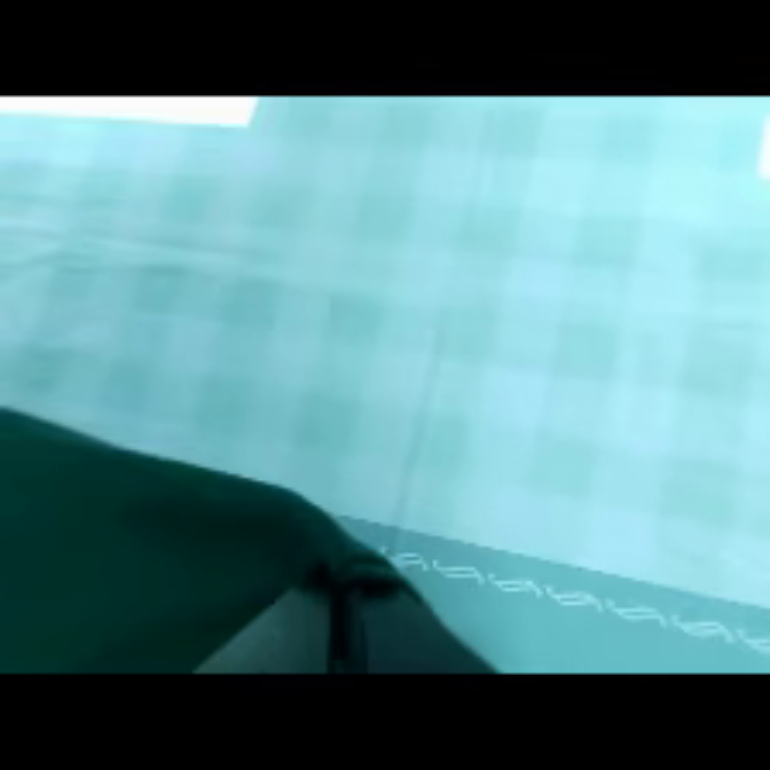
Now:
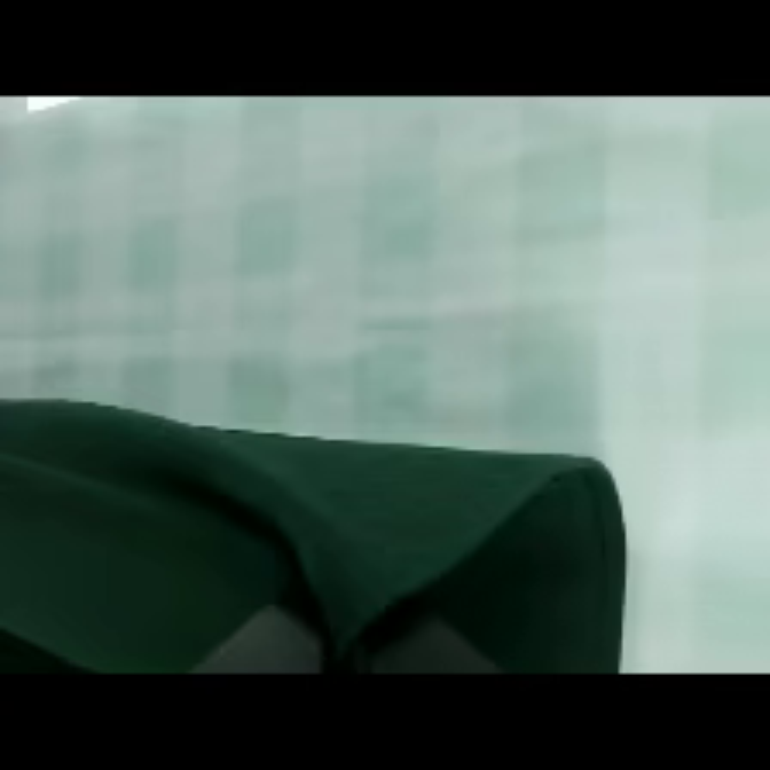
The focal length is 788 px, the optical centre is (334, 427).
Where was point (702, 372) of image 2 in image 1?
[693, 339]
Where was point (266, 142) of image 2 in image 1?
[409, 130]
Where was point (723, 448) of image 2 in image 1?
[699, 386]
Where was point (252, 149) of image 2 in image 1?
[396, 131]
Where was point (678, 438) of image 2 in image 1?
[672, 376]
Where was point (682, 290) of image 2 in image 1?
[688, 287]
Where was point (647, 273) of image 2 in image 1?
[668, 273]
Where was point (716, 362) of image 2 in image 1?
[703, 334]
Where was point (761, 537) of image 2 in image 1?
[714, 443]
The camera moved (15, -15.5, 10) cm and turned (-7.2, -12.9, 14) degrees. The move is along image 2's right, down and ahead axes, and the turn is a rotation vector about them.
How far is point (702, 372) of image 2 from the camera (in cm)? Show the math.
In image 1: (693, 339)
Lens distortion: small
Corrected for the turn = (693, 339) rotated by (7.2, 12.9, -14) degrees = (898, 93)
Shift in y = 93 - 372 = -279 px
Pixels from centre = 93 - 427 = -334 px
Depth = (focal length × move down - pixels from centre × move ahead) / shift = (788 × (-15.5) - (-334) × 10) / (-279) = (-12214 - (-3340)) / (-279) = -8874 / (-279) = 31.8 cm
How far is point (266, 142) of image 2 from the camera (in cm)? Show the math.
In image 1: (409, 130)
Lens distortion: small
Corrected for the turn = (409, 130) rotated by (7.2, 12.9, -14) degrees = (507, -37)
Shift in x = 507 - 266 = 241 px
Pixels from centre = 507 - 334 = 173 px
Depth = (focal length × move right - pixels from centre × move ahead) / shift = (788 × 15 - 173 × 10) / 241 = (11820 - 1730) / 241 = 10090 / 241 = 41.9 cm
